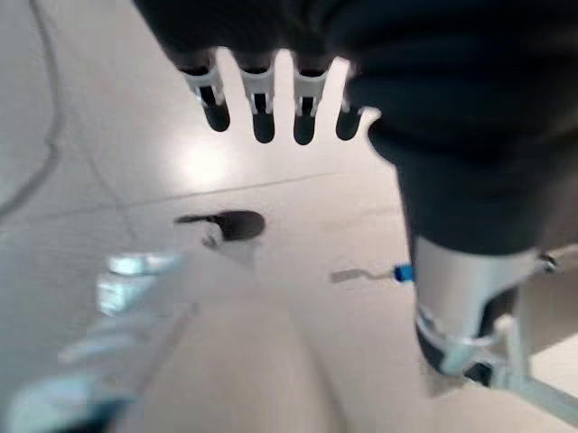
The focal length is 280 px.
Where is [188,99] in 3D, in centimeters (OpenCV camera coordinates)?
(-22.8, -28.3, 60.5)

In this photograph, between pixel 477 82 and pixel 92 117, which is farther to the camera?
pixel 92 117

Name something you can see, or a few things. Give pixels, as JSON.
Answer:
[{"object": "crank", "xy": [346, 275]}]

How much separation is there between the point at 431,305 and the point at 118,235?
0.589 metres

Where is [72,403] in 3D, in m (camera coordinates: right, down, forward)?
(-0.193, 0.149, 0.245)

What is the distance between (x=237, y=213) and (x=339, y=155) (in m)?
0.281

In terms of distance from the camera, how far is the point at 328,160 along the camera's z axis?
2.215 feet

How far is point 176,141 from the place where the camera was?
1.962 ft

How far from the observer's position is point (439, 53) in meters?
0.082

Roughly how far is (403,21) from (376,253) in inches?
25.67

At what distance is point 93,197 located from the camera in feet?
1.859

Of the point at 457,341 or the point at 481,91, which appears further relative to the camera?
the point at 457,341

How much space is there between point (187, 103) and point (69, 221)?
33.4 cm

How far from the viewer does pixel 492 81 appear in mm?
80

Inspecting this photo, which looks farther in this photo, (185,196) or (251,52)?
(185,196)

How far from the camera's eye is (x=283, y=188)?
649 mm

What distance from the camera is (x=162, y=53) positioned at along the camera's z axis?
59.2cm

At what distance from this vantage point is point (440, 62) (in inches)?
3.29
